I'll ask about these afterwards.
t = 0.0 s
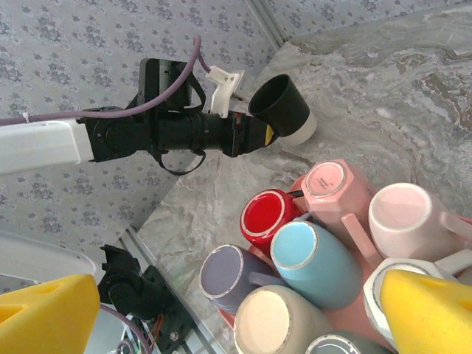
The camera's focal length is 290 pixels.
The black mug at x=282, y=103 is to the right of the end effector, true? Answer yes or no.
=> Yes.
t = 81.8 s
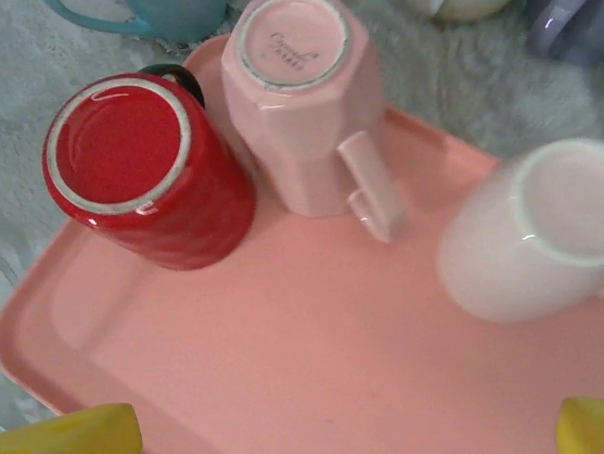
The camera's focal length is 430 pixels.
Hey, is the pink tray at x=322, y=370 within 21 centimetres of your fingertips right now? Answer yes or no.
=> Yes.
